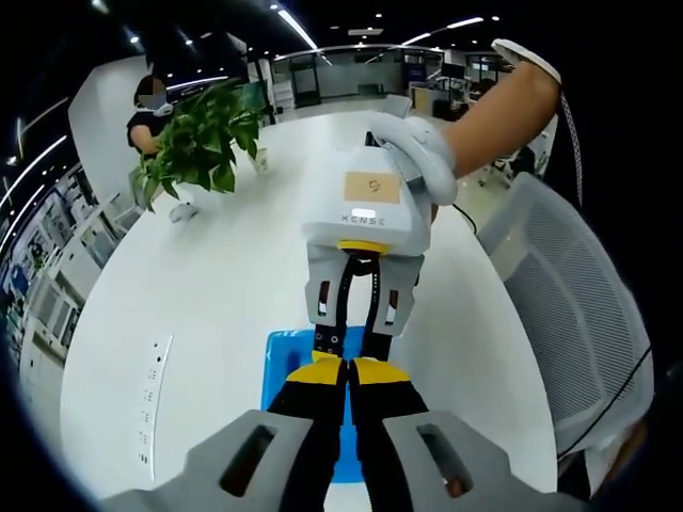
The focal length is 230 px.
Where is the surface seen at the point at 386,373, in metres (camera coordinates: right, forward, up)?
(0.018, 0.088, -0.051)

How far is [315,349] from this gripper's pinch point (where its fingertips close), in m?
0.057

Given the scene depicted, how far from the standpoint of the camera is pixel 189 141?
1.225 feet

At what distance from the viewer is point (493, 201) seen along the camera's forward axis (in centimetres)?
172.9

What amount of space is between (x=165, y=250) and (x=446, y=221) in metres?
0.703

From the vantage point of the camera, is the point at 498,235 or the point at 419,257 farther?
the point at 498,235

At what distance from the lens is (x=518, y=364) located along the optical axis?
0.698ft

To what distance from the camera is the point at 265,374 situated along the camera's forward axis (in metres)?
0.204

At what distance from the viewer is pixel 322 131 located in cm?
102.7

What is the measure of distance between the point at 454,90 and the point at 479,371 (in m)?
5.675

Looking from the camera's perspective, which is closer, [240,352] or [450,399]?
[450,399]

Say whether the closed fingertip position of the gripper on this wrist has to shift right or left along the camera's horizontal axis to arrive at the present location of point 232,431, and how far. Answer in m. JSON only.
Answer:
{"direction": "left", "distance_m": 0.036}

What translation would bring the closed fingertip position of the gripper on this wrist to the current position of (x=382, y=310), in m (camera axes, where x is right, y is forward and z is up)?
(0.023, 0.044, 0.020)

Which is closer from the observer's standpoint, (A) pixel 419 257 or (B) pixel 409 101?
(A) pixel 419 257

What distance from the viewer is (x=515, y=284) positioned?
32.7cm

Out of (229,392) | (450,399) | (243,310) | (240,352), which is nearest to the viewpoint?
(450,399)

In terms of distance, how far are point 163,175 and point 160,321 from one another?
33.9cm

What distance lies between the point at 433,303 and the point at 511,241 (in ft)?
0.667

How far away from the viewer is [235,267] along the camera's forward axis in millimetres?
397

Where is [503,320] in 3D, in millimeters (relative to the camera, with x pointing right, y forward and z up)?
(230, 263, -93)

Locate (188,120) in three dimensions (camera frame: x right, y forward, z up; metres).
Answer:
(-0.401, 0.388, 0.349)

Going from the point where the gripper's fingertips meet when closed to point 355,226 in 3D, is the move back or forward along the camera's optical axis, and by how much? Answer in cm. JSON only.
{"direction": "back", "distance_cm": 1.8}

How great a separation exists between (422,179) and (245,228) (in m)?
0.466

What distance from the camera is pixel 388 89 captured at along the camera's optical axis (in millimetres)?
5074

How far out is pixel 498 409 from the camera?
18.0 centimetres

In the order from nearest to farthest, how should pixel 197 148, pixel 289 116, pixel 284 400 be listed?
pixel 284 400
pixel 197 148
pixel 289 116

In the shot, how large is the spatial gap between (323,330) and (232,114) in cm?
55.9
